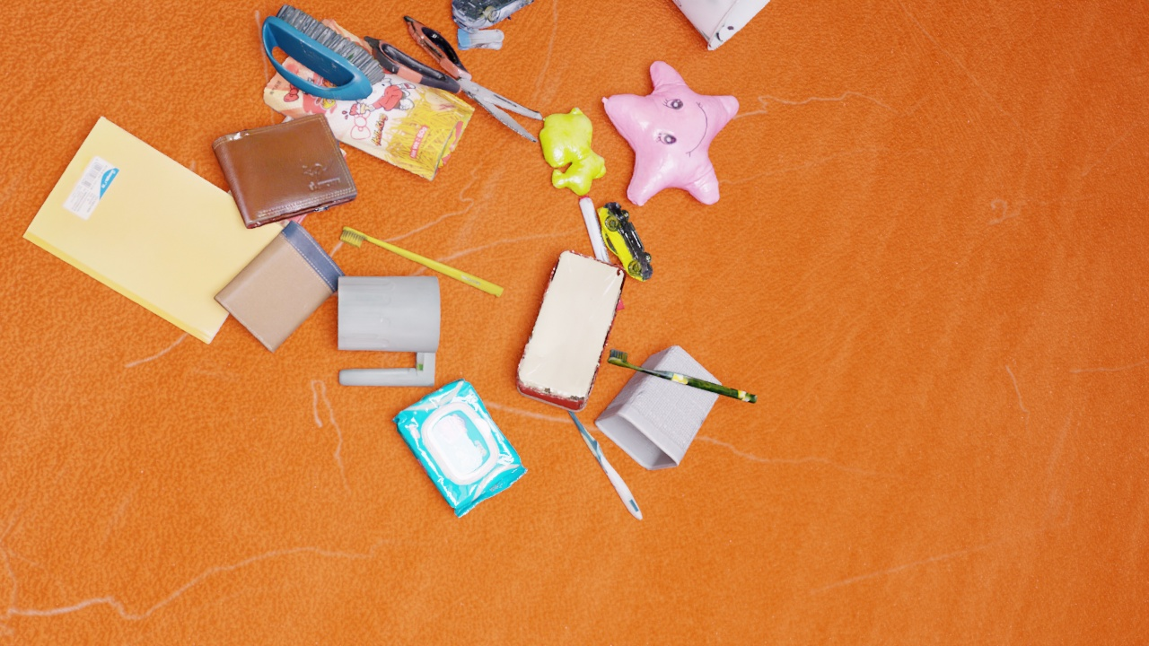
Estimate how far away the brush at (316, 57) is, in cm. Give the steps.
Edge pixels: (262, 25), (370, 94)
Actual size across the line of sight ~ 13.6 cm
Apparent size = sqrt((370 - 262)**2 + (94 - 25)**2) = 128 px
Focal length ~ 820 px
Depth = focal length * actual size / apparent size = 820 * 13.6 / 128 = 87.1 cm
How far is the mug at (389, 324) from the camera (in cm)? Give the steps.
Edge pixels: (388, 276), (388, 385)
Actual size across the line of sight ~ 11.7 cm
Apparent size = 385 - 276 = 109 px
Depth = focal length * actual size / apparent size = 820 * 11.7 / 109 = 88.0 cm
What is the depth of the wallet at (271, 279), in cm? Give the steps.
Edge pixels: (243, 326), (322, 247)
Actual size across the line of sight ~ 11.6 cm
Apparent size = sqrt((322 - 243)**2 + (326 - 247)**2) = 112 px
Depth = focal length * actual size / apparent size = 820 * 11.6 / 112 = 84.9 cm
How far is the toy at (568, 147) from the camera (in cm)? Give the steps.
Edge pixels: (559, 113), (585, 195)
Actual size across the line of sight ~ 10.4 cm
Apparent size = sqrt((585 - 559)**2 + (195 - 113)**2) = 86 px
Depth = focal length * actual size / apparent size = 820 * 10.4 / 86 = 99.2 cm
